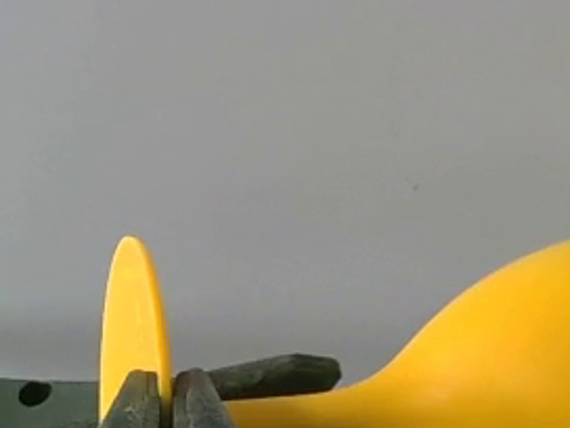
Input: I need to know: is pixel (344, 34) over 20 cm from the camera? Return JSON.
Output: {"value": true}
Input: I need to know: is pixel (221, 334) over 130 cm from the camera? Return JSON.
Output: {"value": false}
Input: I need to know: is pixel (45, 175) over 30 cm from the camera? Return JSON.
Output: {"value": true}
Input: I need to know: is pixel (40, 110) over 100 cm from the camera? Return JSON.
Output: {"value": false}
Input: I need to know: is pixel (227, 351) over 150 cm from the camera? Return JSON.
Output: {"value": false}
Input: I need to know: is pixel (541, 422) over 8 cm from the camera? Return JSON.
Output: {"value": true}
Input: How distant is pixel (40, 110) from pixel (221, 334)? In centimetres, please. Return JSON.
Output: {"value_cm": 22.0}
